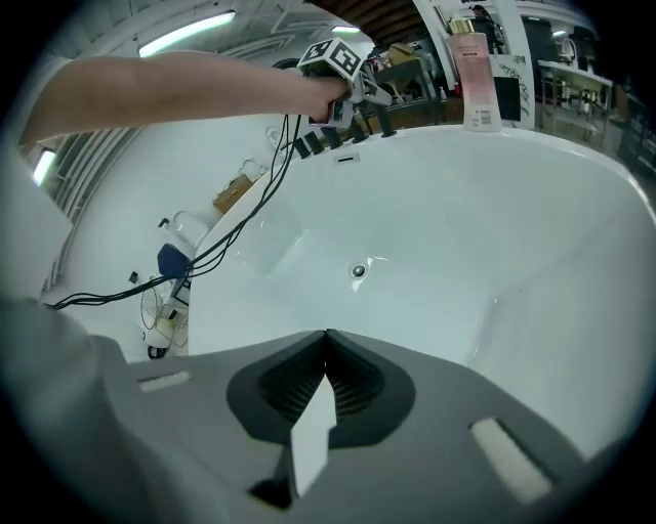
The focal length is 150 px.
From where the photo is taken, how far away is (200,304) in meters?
0.393

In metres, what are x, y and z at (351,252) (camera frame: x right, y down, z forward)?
(0.116, -0.026, 0.802)

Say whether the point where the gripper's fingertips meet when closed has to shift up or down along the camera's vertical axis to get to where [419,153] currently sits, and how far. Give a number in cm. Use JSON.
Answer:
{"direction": "up", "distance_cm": 30.7}

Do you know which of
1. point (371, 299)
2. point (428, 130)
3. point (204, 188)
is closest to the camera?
point (428, 130)

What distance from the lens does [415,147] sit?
0.986 feet

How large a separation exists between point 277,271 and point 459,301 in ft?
3.238

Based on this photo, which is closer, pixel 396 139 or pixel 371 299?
pixel 396 139

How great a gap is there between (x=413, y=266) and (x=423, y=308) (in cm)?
16.6

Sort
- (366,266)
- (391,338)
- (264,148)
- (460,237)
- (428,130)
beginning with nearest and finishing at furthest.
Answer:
(428,130) < (460,237) < (391,338) < (366,266) < (264,148)

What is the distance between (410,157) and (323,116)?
23.9 cm

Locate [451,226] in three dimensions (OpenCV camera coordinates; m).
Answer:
(0.346, -0.086, 0.366)

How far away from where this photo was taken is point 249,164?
2261mm

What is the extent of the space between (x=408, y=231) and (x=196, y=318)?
0.709 m

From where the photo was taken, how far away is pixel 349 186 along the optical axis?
1.779 feet

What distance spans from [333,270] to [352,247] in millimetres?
157

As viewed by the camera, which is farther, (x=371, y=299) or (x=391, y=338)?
(x=371, y=299)

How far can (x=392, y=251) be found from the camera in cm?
61.5

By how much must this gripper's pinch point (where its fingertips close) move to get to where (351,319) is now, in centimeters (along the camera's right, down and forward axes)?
(10.0, 21.1, 51.2)

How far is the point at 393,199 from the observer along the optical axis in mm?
452

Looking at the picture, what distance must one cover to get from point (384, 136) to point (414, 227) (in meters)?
0.292

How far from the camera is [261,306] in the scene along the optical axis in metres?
0.696

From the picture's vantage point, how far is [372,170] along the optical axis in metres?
0.431

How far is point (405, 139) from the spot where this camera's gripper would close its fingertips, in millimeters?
442

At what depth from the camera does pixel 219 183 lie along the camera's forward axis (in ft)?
7.337

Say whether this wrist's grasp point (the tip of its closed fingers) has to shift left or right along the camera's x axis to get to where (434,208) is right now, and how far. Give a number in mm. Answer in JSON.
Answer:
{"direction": "right", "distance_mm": 300}

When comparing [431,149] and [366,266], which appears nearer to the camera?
[431,149]

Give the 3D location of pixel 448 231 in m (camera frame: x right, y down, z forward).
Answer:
(0.349, -0.074, 0.384)
